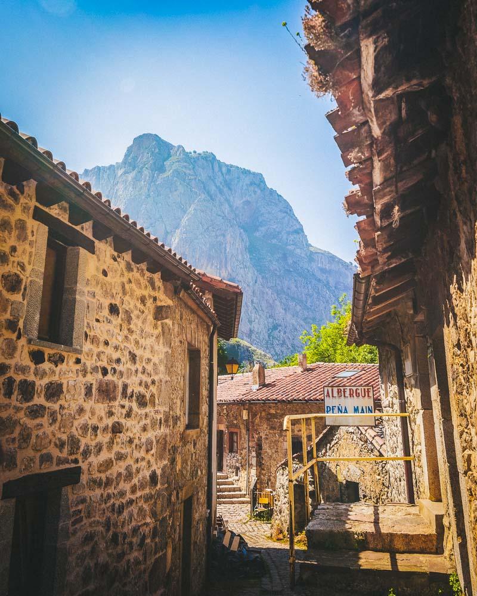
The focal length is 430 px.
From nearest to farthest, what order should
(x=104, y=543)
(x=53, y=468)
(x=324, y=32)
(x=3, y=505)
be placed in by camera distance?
(x=324, y=32)
(x=3, y=505)
(x=53, y=468)
(x=104, y=543)

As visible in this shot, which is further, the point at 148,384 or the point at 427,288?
the point at 148,384

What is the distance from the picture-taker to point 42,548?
350 cm

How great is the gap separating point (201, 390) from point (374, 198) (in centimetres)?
611

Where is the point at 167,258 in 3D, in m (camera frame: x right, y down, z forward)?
(-0.88, -0.49, 5.31)

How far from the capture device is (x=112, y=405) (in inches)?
177

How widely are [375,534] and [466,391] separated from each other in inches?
122

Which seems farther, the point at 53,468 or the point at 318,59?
the point at 53,468

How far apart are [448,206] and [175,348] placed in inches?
180

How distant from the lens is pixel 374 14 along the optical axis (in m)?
2.01

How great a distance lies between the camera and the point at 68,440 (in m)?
3.72

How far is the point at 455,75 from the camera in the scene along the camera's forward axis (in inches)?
90.3

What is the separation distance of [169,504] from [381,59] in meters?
5.83

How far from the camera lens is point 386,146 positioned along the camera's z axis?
105 inches

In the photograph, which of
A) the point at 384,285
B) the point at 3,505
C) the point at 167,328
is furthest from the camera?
the point at 167,328

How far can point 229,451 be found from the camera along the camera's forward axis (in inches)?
758

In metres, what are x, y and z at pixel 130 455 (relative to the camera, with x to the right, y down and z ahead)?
(-1.22, 1.77, 4.82)

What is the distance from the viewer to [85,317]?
4086mm

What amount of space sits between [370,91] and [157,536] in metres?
5.42

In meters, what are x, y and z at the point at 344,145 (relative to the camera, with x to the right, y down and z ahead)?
(0.69, -1.00, 2.79)

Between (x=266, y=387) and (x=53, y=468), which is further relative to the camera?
(x=266, y=387)

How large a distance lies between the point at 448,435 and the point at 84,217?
156 inches

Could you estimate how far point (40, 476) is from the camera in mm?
3293
